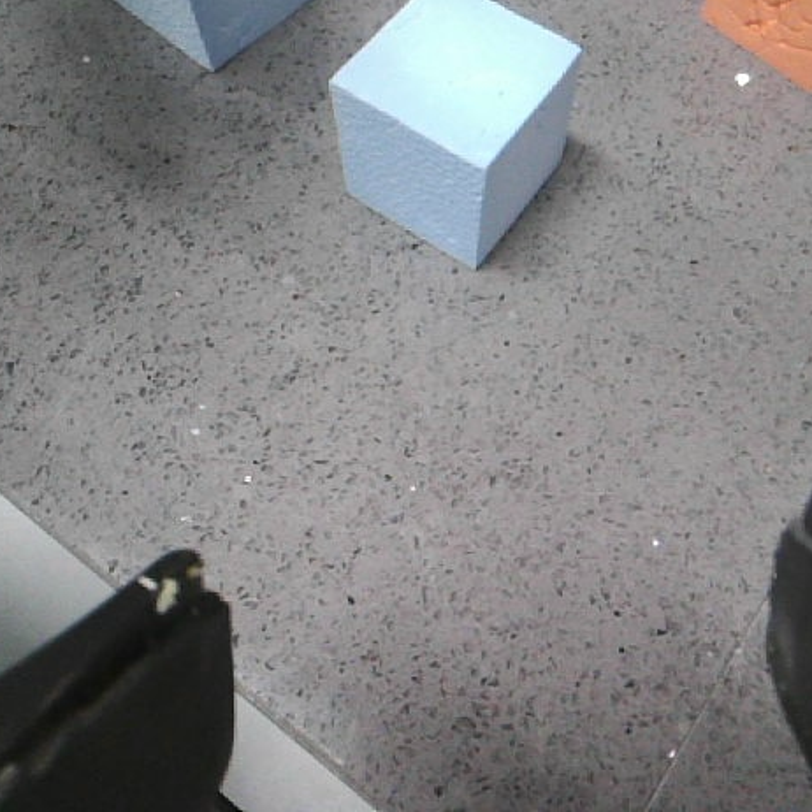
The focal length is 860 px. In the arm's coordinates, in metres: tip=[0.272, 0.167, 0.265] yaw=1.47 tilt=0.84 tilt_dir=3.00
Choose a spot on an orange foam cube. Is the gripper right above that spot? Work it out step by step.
Orange foam cube: pixel (807, 21)
Where the gripper would land: (474, 725)
Gap right in the picture: about 0.130 m
Gap up in the picture: about 0.246 m
Picture right, in the arm's axes = (cos(yaw), sin(yaw)) = (cos(1.47), sin(1.47)) = (0.101, 0.995)
Picture up, in the arm's axes = (-sin(yaw), cos(yaw)) = (-0.995, 0.101)
Move = gap right * picture right + gap up * picture up = 0.130 * (0.101, 0.995) + 0.246 * (-0.995, 0.101) = (-0.232, 0.154) m
Goal = tip + move = (0.272, 0.167) + (-0.232, 0.154) = (0.040, 0.321) m
Length of the move = sqrt((-0.232)^2 + 0.154^2) = 0.278 m
Lined up (within 0.02 m)? 0.278 >= 0.02, so no
